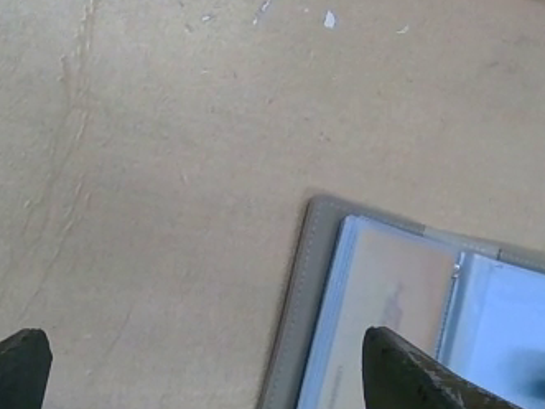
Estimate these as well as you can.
In this image, the depth of the open flat grey card holder at (428,330) is roughly 27.5 cm.
The z-distance from the camera to pixel (369,78) is 27.0 cm.
The distance from the camera to pixel (384,28) is 27.4 cm.
Measured from the camera, pixel (310,180) is 25.8 cm away.
The z-distance from the camera to pixel (529,65) is 31.4 cm.
Pixel (391,202) sits 27.7 cm from the camera.
